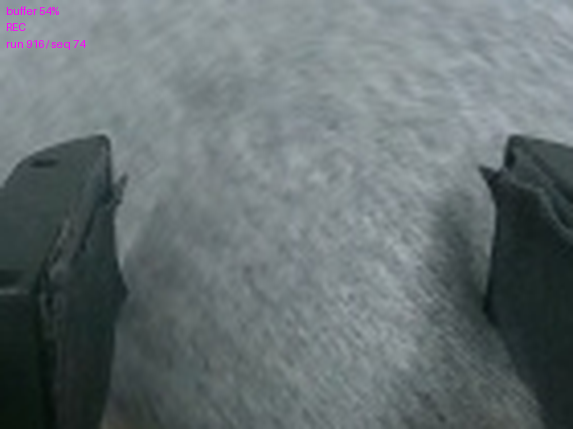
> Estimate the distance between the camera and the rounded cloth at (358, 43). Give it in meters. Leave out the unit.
0.11
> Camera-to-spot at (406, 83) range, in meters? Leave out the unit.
0.11
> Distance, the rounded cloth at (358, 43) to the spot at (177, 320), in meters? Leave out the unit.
0.04
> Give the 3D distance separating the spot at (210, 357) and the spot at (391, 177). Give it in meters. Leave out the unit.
0.03
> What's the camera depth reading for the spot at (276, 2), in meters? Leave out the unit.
0.12
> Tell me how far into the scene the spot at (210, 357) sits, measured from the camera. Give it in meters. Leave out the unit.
0.10
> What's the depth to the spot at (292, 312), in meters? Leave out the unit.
0.10
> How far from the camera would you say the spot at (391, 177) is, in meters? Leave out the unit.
0.11
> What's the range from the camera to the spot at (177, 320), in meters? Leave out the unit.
0.10
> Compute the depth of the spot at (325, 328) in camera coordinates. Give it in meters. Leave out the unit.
0.10
